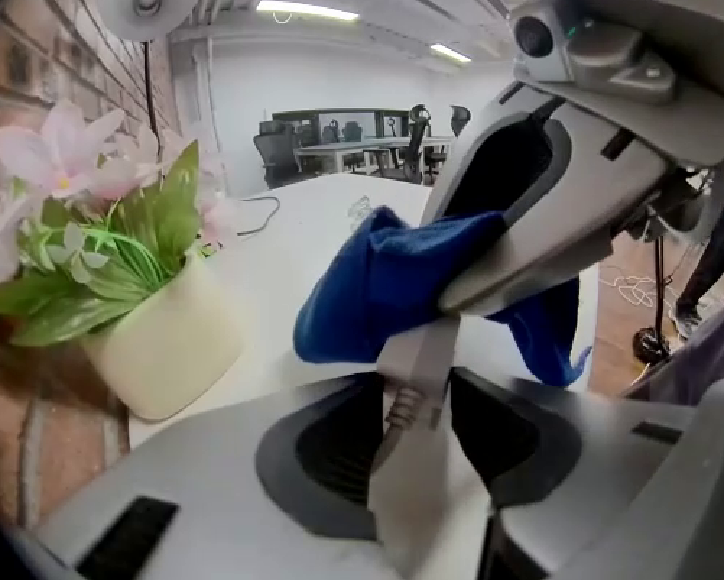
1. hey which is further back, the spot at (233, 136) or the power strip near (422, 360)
the spot at (233, 136)
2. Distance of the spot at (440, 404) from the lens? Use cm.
7.6 cm
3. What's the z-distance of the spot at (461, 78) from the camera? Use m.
3.080 m
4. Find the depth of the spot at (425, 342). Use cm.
7.8 cm
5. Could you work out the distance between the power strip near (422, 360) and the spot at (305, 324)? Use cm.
6.3 cm
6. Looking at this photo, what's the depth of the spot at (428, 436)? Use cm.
10.9 cm
